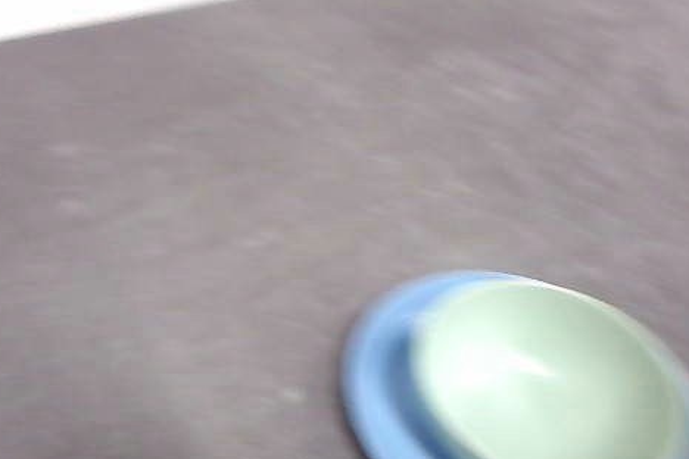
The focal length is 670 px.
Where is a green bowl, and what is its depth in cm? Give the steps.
Pixel: (546, 389)
Opposite edges: (423, 401), (678, 380)
Size in pixels = sqrt((678 - 423)**2 + (401 - 380)**2) = 256 px
Real size ~ 14.1 cm
Distance = focal length * real size / size in pixels = 670 * 14.1 / 256 = 36.9 cm
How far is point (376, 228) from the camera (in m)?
0.513
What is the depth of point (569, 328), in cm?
42.4
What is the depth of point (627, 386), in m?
0.392
